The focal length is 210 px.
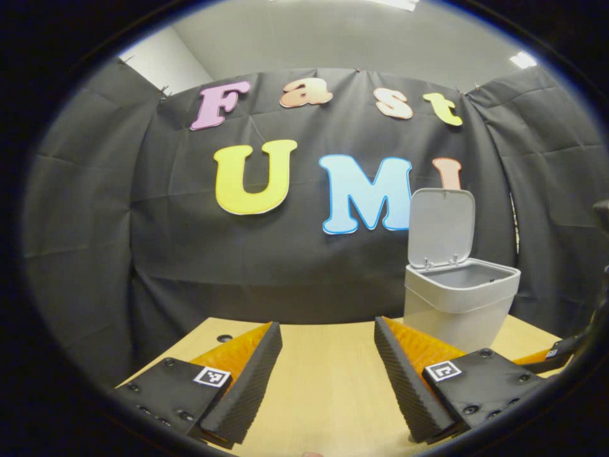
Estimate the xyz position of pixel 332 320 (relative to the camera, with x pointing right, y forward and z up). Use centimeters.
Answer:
(10.4, 70.8, -40.4)

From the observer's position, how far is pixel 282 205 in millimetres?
708

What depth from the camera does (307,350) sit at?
1.726 ft

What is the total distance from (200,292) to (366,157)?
891 mm

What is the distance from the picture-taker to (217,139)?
735 mm

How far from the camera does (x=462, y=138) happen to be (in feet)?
2.082

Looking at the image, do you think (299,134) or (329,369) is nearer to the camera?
(329,369)

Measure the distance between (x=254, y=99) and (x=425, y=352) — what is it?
1.036 m

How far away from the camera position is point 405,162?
0.644 m

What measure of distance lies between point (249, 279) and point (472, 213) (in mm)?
787

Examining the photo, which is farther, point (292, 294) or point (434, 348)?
point (292, 294)

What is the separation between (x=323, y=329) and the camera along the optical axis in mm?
662

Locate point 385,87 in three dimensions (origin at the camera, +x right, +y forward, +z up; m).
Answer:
(0.349, 0.666, 0.745)

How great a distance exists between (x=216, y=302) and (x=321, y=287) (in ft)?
1.447

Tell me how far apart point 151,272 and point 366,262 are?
947mm

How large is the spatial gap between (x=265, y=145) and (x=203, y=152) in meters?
0.281

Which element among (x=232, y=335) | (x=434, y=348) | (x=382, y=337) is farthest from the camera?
(x=232, y=335)

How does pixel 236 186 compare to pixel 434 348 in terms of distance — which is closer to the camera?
pixel 434 348

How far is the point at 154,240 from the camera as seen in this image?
0.727 metres

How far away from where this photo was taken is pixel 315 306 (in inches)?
27.89

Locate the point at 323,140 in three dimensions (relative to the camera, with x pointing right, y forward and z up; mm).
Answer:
(65, 711, 384)

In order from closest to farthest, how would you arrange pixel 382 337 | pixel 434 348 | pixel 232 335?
pixel 434 348, pixel 382 337, pixel 232 335

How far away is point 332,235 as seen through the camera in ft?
2.276
